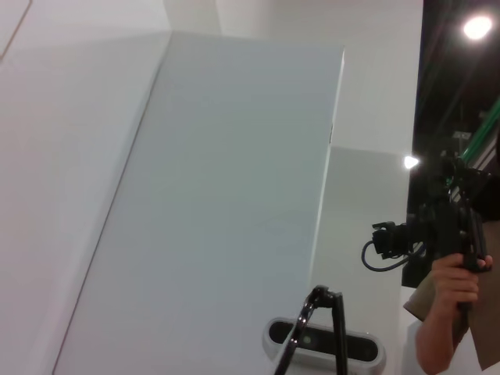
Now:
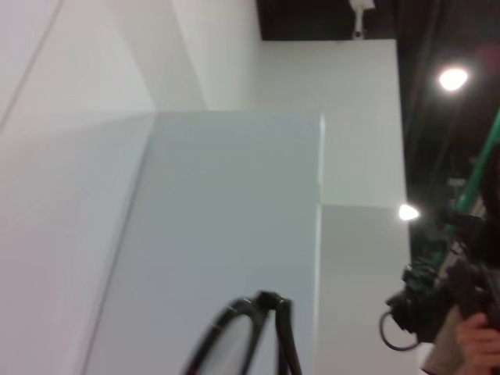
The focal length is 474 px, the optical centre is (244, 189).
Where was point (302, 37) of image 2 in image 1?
out of view
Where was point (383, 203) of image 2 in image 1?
[390, 149]
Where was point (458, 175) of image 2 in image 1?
[464, 128]
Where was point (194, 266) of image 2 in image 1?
[201, 195]
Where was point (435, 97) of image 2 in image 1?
[456, 47]
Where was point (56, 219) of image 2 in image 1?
[67, 134]
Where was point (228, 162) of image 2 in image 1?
[242, 93]
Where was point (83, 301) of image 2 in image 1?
[89, 218]
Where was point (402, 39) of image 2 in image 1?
out of view
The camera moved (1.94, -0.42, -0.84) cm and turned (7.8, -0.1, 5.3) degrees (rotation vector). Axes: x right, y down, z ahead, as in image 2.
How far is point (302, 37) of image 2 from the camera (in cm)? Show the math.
In image 1: out of view, so can't triangulate
Estimated depth ~ 250.9 cm
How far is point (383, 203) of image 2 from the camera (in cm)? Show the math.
In image 1: (390, 149)
Lens distortion: small
Corrected for the turn = (390, 149) rotated by (-7.8, 0.1, -5.3) degrees = (389, 200)
Parallax in x = 389 - 383 = 6 px, too small to triangulate
Estimated depth ~ 196.5 cm
